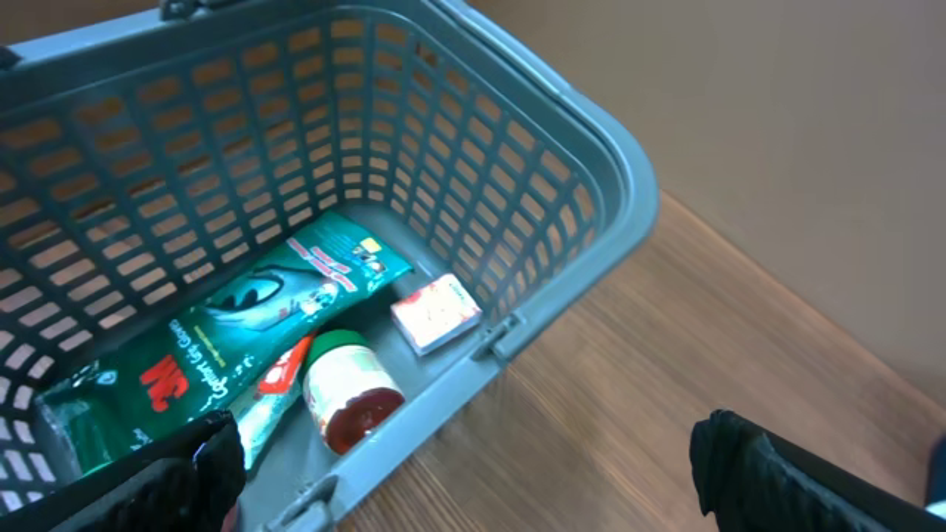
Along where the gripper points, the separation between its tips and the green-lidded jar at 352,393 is 19.5 centimeters.
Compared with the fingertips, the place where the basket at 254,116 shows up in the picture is higher.
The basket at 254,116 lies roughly 35.9 centimeters from the fingertips.
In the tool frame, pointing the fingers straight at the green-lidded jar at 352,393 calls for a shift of 8.7 centimeters to the left and 15.9 centimeters down.
